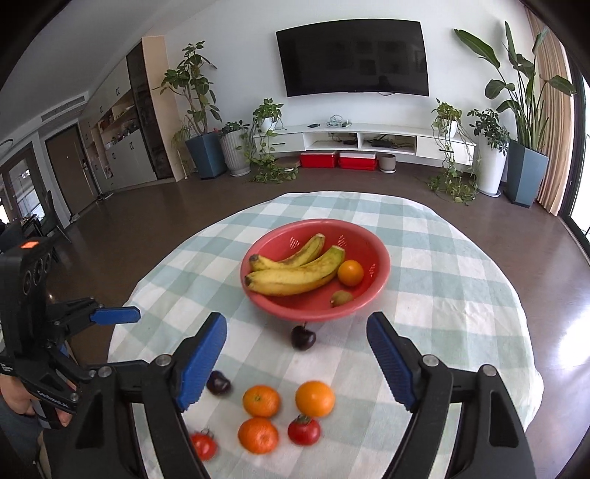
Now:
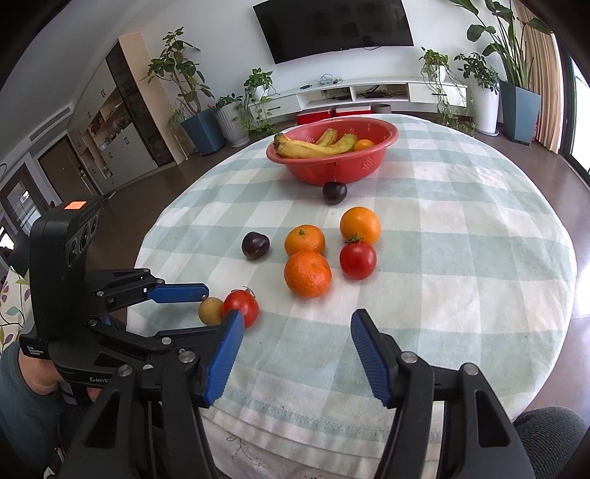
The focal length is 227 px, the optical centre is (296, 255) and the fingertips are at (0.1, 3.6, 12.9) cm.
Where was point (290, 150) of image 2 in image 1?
[262, 287]
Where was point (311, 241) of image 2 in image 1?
[265, 408]
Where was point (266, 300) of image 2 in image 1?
[223, 438]
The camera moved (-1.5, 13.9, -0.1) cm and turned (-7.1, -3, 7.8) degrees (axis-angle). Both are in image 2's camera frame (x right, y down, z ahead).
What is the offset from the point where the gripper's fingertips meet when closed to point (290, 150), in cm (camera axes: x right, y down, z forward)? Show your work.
In image 1: (262, 287)
Lens distortion: too large to triangulate
Depth by eye ≈ 25.7 cm
Right of the camera ≈ -0.7 cm
Down from the camera ≈ -13.0 cm
Offset = (right, down, depth) - fingertips = (-0.7, -13.0, 25.7) - (0.1, 3.6, 12.9) = (-0.8, -16.6, 12.8) cm
Between the fingers? no
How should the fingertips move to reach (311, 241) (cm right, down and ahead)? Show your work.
In image 1: (265, 408)
Lens distortion: too large to triangulate
Depth by eye ≈ 20.1 cm
Right of the camera = (x - centre x) * depth / focal length = (311 - 296) * 20.1 / 227 = 1.3 cm
Down from the camera = (y - centre y) * depth / focal length = (241 - 255) * 20.1 / 227 = -1.2 cm
Offset = (right, down, depth) - fingertips = (1.3, -1.2, 20.1) - (0.1, 3.6, 12.9) = (1.2, -4.8, 7.2) cm
Between the fingers? no
